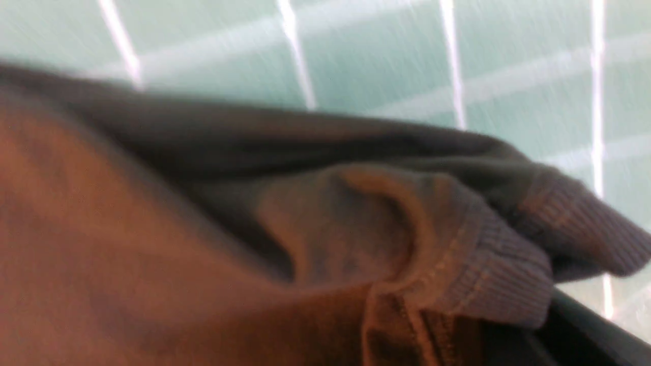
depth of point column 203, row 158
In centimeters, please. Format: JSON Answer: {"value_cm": 13.2}
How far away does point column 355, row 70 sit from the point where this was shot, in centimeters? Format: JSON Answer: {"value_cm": 13.1}
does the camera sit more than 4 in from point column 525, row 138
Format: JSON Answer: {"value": true}
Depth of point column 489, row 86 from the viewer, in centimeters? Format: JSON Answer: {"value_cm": 13.5}
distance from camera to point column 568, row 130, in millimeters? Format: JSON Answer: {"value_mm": 143}
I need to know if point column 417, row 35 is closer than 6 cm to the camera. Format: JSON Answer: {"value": false}
